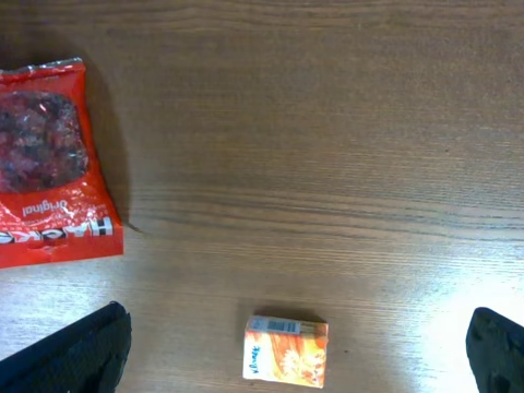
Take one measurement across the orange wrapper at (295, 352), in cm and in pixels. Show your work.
Real size ≈ 7.2 cm
Edges: (244, 346), (326, 356)
Size in the image = √((326 - 244)² + (356 - 346)²) = 83 px
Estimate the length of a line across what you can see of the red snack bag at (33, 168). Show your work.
Real size ≈ 15.7 cm
Edges: (21, 68), (45, 262)
Size in the image = √((45 - 21)² + (262 - 68)²) = 195 px
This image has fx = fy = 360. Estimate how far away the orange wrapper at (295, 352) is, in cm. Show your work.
Depth = focal length · real size / size in the image = 360 · 7.2 / 83 = 31.2 cm
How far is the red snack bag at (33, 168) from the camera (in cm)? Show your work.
Depth = focal length · real size / size in the image = 360 · 15.7 / 195 = 29.0 cm
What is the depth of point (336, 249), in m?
0.313
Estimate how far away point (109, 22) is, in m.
0.286
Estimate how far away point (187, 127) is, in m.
0.300
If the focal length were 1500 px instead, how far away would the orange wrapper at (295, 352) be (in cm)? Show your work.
Depth = focal length · real size / size in the image = 1500 · 7.2 / 83 = 130.1 cm
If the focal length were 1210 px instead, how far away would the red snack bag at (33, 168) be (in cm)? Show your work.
Depth = focal length · real size / size in the image = 1210 · 15.7 / 195 = 97.4 cm
